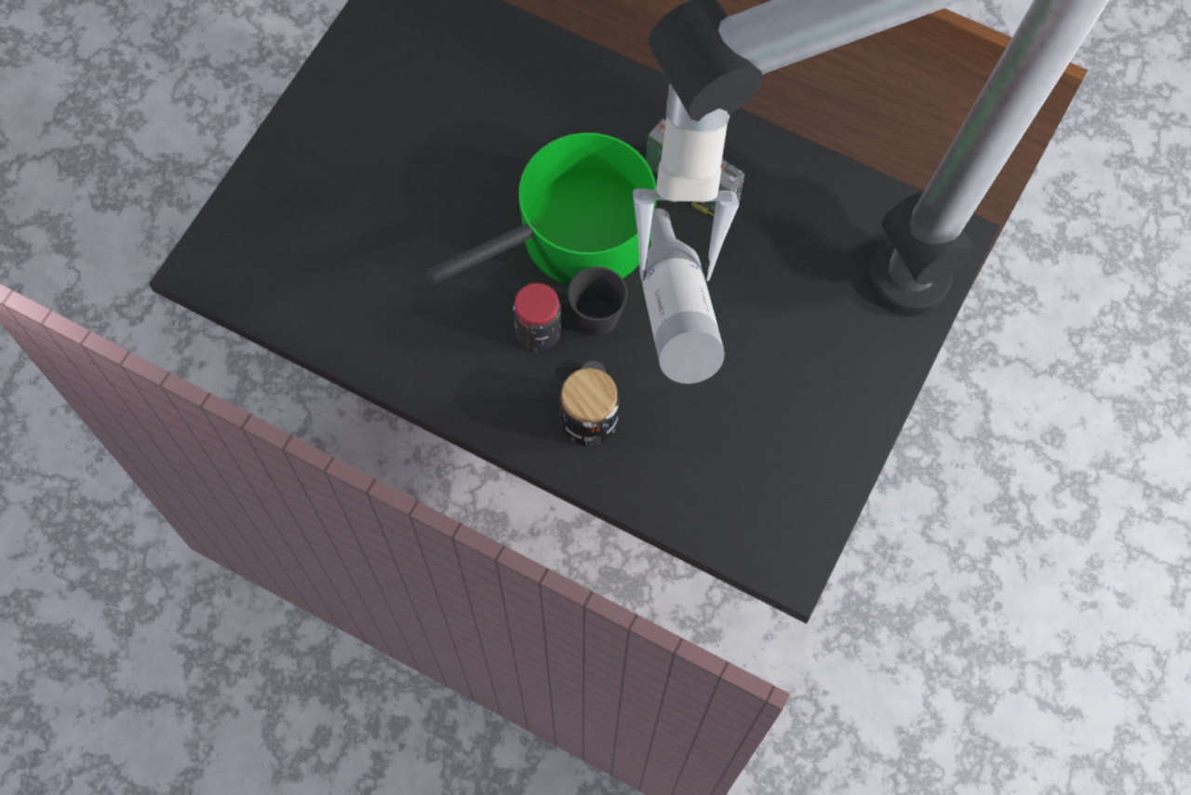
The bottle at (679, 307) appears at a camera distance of 182 centimetres.
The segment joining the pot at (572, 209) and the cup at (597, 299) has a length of 16 centimetres.
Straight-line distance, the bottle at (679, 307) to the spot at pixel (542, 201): 62 centimetres.
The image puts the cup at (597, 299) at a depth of 232 centimetres.
